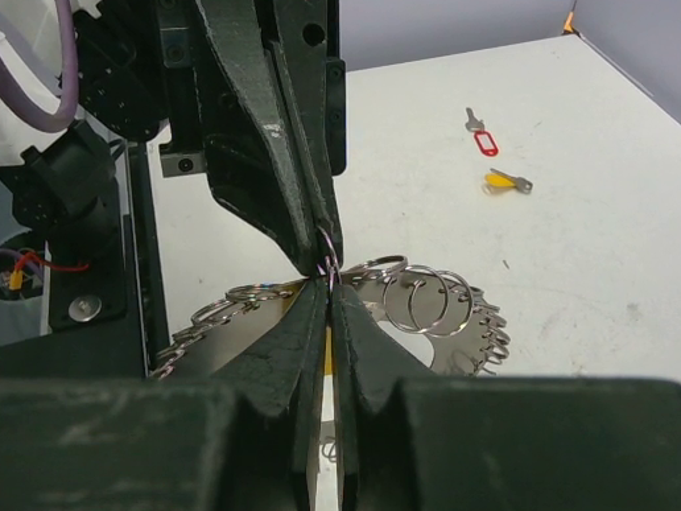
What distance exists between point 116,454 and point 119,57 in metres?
0.292

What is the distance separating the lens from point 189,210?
23.03 inches

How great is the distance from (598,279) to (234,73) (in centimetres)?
48.9

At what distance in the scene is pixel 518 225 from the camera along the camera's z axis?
1.901 ft

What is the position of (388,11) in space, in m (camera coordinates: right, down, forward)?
(0.072, -0.363, 0.755)

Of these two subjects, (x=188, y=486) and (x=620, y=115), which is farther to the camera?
(x=620, y=115)

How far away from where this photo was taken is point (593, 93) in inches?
29.18

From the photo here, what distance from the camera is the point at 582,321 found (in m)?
0.504

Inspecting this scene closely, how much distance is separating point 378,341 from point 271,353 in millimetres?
21

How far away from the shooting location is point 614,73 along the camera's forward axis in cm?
77.4

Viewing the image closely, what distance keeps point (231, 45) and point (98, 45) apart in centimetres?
16.0

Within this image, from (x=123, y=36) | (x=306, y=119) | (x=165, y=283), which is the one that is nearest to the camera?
(x=306, y=119)

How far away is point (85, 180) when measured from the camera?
45.0cm

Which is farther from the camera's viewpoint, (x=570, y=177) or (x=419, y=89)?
(x=419, y=89)

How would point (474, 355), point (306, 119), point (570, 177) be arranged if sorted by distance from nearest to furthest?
1. point (306, 119)
2. point (474, 355)
3. point (570, 177)

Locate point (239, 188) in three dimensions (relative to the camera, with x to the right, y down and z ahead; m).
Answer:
(-0.037, -0.025, 0.190)

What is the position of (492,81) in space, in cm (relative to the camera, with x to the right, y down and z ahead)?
(22.5, -25.7, 75.4)

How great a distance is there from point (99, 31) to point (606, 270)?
0.509 m

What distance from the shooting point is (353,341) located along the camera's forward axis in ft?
0.327

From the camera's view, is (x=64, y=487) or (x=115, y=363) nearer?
(x=64, y=487)

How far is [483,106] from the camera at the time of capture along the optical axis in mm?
714

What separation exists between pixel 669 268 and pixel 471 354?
1.495 ft

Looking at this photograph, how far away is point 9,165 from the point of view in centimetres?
41.3
